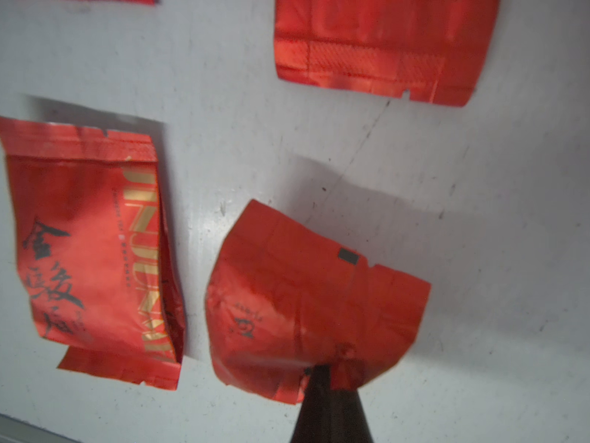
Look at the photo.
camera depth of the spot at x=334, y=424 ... 60 millimetres
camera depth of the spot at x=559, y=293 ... 81 millimetres
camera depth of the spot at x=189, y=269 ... 108 millimetres
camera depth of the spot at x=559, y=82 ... 63 millimetres
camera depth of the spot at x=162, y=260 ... 101 millimetres
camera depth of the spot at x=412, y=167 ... 77 millimetres
